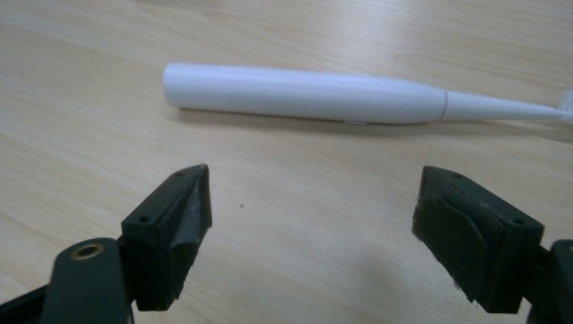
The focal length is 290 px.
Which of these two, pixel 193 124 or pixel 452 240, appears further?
pixel 193 124

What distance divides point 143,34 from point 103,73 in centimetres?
4.4

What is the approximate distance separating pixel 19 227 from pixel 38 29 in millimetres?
174

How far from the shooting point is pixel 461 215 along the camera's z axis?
0.244 ft

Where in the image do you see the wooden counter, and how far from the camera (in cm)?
[102, 135], 17.4 cm

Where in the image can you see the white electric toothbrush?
(304,95)

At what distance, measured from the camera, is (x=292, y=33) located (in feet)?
0.693

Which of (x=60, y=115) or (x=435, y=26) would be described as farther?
(x=435, y=26)

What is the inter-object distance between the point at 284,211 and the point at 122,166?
0.310 ft

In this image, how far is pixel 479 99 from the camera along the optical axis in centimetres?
15.3

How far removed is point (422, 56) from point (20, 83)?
0.273 m

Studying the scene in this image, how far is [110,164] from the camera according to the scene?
0.164 metres

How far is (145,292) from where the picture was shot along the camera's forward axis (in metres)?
0.067

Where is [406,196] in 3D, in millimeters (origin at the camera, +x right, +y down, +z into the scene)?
(59, 17, 144)

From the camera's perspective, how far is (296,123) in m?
0.170

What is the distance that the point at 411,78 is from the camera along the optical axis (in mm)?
182

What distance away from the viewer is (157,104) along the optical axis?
0.604 feet

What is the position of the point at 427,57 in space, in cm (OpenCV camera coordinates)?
(9.3, -6.8, 19.1)

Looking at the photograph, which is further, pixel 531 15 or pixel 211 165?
pixel 531 15
